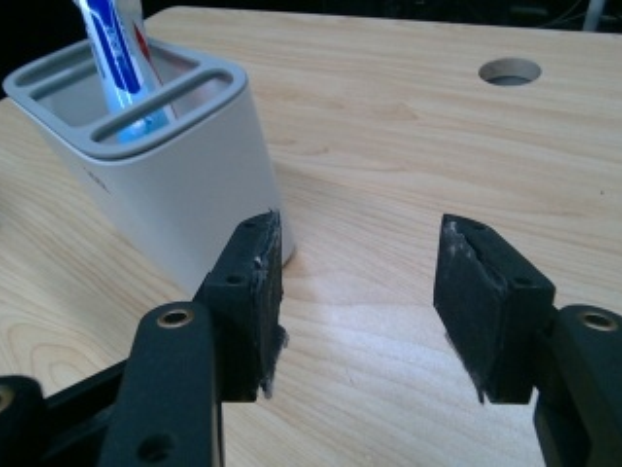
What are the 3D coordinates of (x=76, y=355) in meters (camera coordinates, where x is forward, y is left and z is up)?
(0.246, 0.134, -0.070)

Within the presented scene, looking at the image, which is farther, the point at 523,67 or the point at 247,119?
the point at 523,67

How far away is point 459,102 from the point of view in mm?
336

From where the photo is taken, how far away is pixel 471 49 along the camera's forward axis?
0.390 meters

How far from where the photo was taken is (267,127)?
1.204 feet

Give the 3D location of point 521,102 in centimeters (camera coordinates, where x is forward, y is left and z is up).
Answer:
(32.0, -16.3, 10.1)

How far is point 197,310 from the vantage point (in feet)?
0.236

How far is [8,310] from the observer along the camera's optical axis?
27.9 centimetres

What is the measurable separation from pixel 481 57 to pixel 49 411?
41.4 cm

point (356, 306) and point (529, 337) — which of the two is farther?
point (356, 306)

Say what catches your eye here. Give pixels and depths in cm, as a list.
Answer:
- holder [177, 183]: 17.4 cm
- tube [119, 49]: 19.8 cm

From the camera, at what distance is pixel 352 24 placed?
479mm

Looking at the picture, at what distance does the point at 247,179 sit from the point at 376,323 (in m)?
0.097

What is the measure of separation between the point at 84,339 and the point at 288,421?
0.138 m

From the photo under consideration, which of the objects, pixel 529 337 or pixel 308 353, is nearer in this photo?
pixel 529 337

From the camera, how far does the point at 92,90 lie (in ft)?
0.777

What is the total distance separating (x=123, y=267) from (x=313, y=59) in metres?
0.284

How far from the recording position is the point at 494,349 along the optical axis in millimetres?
75
